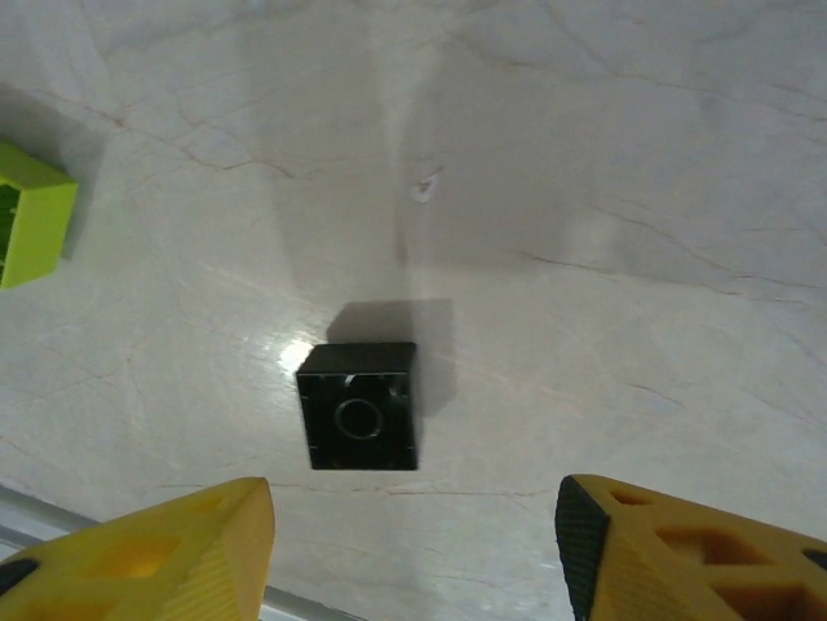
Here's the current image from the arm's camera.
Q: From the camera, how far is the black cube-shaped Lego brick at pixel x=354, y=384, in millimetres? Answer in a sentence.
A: Looking through the camera, the black cube-shaped Lego brick at pixel x=354, y=384 is about 136 millimetres away.
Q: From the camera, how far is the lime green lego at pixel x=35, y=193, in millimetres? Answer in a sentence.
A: Looking through the camera, the lime green lego at pixel x=35, y=193 is about 132 millimetres away.
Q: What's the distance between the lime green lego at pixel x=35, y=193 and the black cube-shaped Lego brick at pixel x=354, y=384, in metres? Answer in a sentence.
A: From the lime green lego at pixel x=35, y=193 to the black cube-shaped Lego brick at pixel x=354, y=384 it is 0.098 metres.
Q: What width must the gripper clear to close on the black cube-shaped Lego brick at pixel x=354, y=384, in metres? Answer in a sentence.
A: A grasp on the black cube-shaped Lego brick at pixel x=354, y=384 requires a jaw opening of about 0.030 metres.
